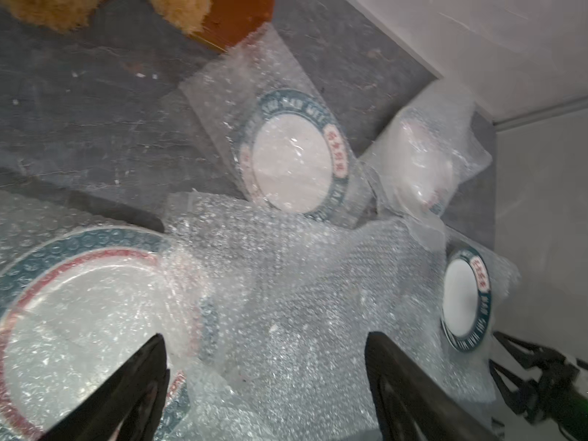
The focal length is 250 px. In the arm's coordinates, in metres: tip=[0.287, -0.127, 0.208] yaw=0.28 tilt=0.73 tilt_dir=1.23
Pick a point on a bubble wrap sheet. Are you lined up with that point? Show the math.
Bubble wrap sheet: pixel (314, 283)
Where the gripper would land if lowered vertically: (184, 281)
Error right in the image ≈ 0.177 m
Error up in the image ≈ -0.014 m
Image right, in the arm's axes = (cos(yaw), sin(yaw)) = (cos(0.28), sin(0.28)) = (0.961, 0.276)
Image up, in the arm's axes = (-sin(yaw), cos(yaw)) = (-0.276, 0.961)
Move = error right * image right + error up * image up = 0.177 * (0.961, 0.276) + (-0.014) * (-0.276, 0.961) = (0.174, 0.035) m
New position = tip + move = (0.287, -0.127) + (0.174, 0.035) = (0.461, -0.092) m
Length of the move = sqrt(0.174^2 + 0.035^2) = 0.177 m
Lined up (within 0.02 m)? 0.177 >= 0.02, so no
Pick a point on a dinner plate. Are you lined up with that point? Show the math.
Dinner plate: pixel (106, 287)
Where the gripper would land if lowered vertically: (184, 281)
Error right in the image ≈ -0.072 m
Error up in the image ≈ 0.000 m
Image right, in the arm's axes = (cos(yaw), sin(yaw)) = (cos(0.28), sin(0.28)) = (0.961, 0.276)
Image up, in the arm's axes = (-sin(yaw), cos(yaw)) = (-0.276, 0.961)
Move = error right * image right + error up * image up = -0.072 * (0.961, 0.276) + 0.000 * (-0.276, 0.961) = (-0.069, -0.020) m
New position = tip + move = (0.287, -0.127) + (-0.069, -0.020) = (0.218, -0.147) m
Length of the move = sqrt((-0.069)^2 + (-0.020)^2) = 0.072 m
Lined up (within 0.02 m)? 0.072 >= 0.02, so no
